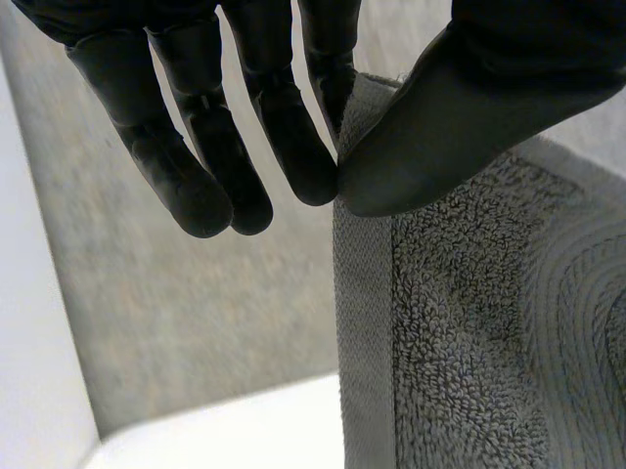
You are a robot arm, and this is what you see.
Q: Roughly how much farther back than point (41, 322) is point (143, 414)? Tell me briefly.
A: My estimate is 10.0 centimetres.
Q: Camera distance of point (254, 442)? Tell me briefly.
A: About 52.4 centimetres from the camera.
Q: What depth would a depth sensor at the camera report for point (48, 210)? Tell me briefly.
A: About 60.8 centimetres from the camera.
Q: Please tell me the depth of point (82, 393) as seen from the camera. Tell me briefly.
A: 60.3 centimetres.
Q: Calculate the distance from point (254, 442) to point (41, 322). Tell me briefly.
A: Estimated: 34.6 centimetres.
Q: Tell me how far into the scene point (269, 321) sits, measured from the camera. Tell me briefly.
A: Its depth is about 66.6 centimetres.
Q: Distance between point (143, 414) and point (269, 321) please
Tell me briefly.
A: I get 26.1 centimetres.
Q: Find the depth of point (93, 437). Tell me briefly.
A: Close to 60.3 centimetres.
